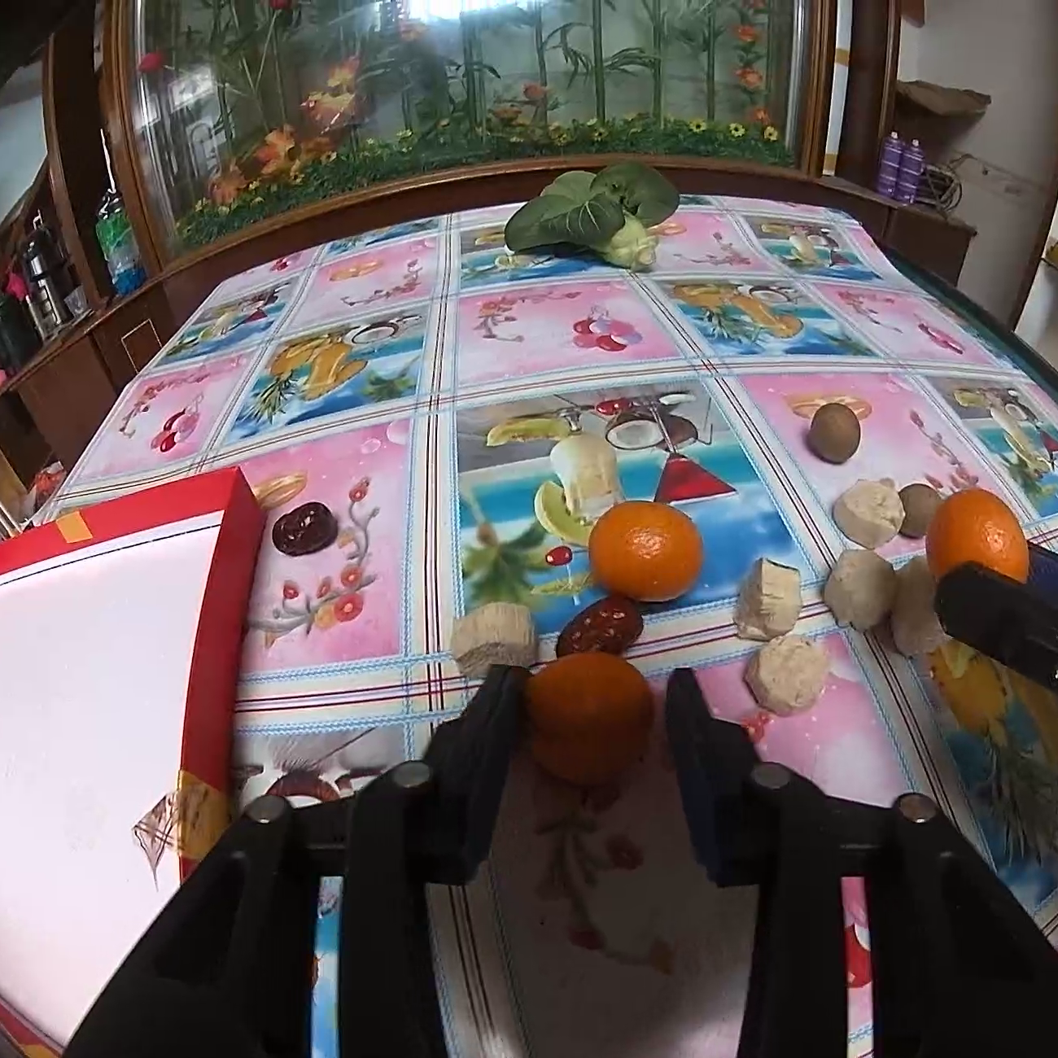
how far and which way, in camera directions (left/right, up/down, forward/back), is the dark round fruit located at (x=834, y=427) from the orange located at (x=644, y=548)? (in m) right by 0.089, up by 0.052, forward by 0.051
In the photo, does the date located at (x=604, y=626) lie right or left of the dark round fruit located at (x=834, y=427)? left
Is the orange located at (x=644, y=548) less wide than 0.06 m? Yes.
If you start at the dark round fruit located at (x=834, y=427) and move toward the date located at (x=604, y=626) in the picture, do you go down or up? down
